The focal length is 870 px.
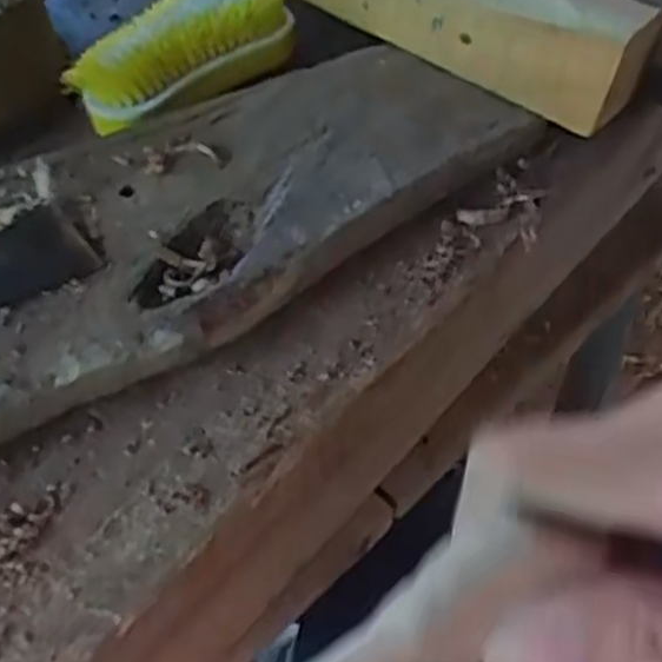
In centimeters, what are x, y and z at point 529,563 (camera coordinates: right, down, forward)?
(3.6, 4.3, 15.7)

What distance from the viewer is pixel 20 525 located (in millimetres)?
321

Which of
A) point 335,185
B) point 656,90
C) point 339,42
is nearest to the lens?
point 335,185

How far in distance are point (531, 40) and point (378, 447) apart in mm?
198

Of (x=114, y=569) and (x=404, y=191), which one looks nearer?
(x=114, y=569)

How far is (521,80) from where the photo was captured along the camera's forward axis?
406 millimetres

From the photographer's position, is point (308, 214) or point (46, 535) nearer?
point (46, 535)

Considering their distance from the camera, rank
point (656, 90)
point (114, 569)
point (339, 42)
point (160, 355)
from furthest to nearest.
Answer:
1. point (339, 42)
2. point (656, 90)
3. point (160, 355)
4. point (114, 569)

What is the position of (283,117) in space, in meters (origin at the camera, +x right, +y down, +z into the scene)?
(-0.022, -0.101, 0.417)

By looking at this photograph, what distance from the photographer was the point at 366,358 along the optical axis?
1.206ft

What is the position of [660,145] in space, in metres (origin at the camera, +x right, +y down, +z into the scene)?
(0.201, -0.114, 0.521)

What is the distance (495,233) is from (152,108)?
0.576ft

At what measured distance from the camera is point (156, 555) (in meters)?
0.315

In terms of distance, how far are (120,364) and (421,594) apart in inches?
8.13

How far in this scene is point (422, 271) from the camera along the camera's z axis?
39.0 centimetres

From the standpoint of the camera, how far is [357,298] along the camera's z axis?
15.20 inches

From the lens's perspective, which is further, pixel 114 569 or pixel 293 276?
pixel 293 276

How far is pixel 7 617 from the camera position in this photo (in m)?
0.303

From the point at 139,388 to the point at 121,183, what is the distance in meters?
0.096

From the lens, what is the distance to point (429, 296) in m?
0.385

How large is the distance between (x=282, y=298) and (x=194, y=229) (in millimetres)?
49

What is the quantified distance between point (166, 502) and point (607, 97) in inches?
9.77

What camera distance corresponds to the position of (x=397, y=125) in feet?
1.333
